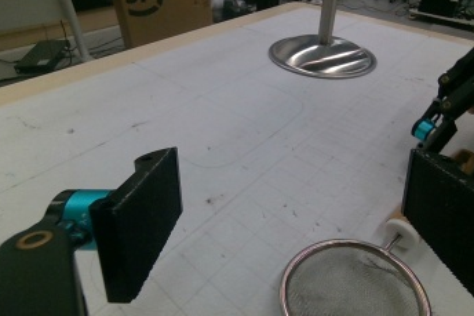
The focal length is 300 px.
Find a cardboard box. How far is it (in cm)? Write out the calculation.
Location: (163, 10)
Opposite edges: (118, 16), (210, 6)
Size in pixels = √((210 − 118)² + (16 − 6)²) = 93 px
Physical size ≈ 52.0 cm
Distance from the camera = focal length × physical size / size in pixels = 300 × 52.0 / 93 = 167.7 cm
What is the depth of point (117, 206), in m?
0.067
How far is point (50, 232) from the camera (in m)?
0.063
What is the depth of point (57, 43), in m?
1.944
